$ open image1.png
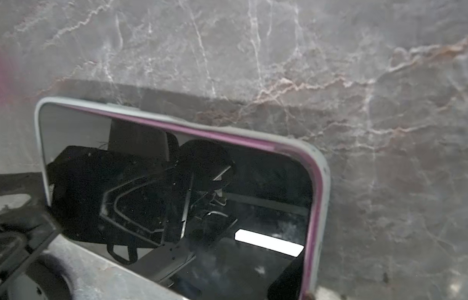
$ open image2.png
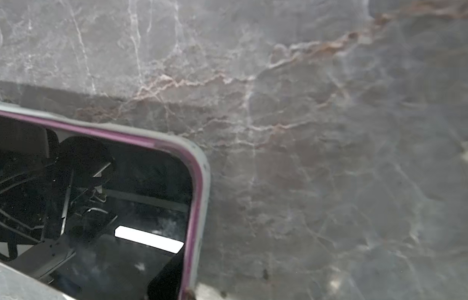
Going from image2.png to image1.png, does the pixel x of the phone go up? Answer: Yes
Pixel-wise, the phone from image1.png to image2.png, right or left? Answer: Left
